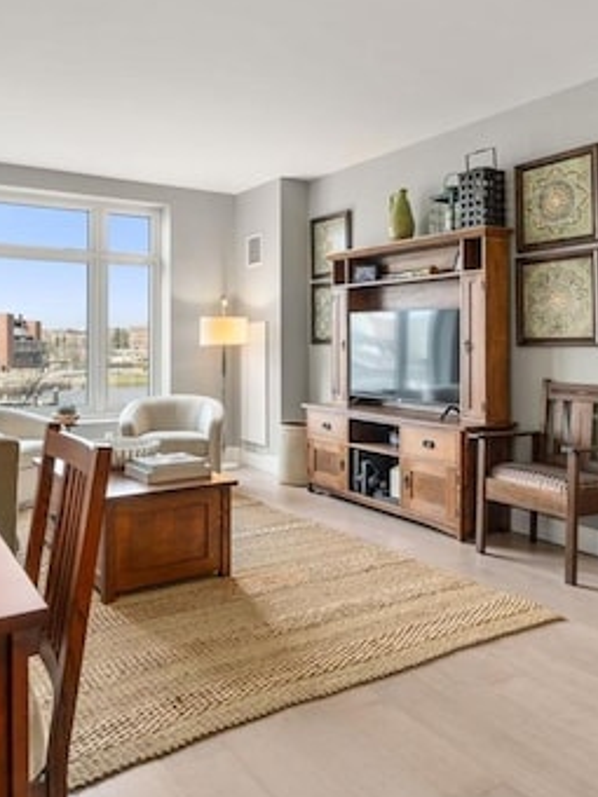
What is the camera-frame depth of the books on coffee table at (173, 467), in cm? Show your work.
Edge pixels: (124, 472), (210, 464)
True size parallel to the image plane ~ 40.9 cm
Size in pixels = sqrt((210 - 124)**2 + (472 - 464)**2) = 86 px
Focal length ~ 680 px
Depth = focal length * true size / size in pixels = 680 * 40.9 / 86 = 323.4 cm
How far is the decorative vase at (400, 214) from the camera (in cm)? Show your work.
Edge pixels: (399, 188), (404, 239)
True size parallel to the image plane ~ 35.8 cm
Size in pixels = sqrt((404 - 399)**2 + (239 - 188)**2) = 51 px
Depth = focal length * true size / size in pixels = 680 * 35.8 / 51 = 477.3 cm
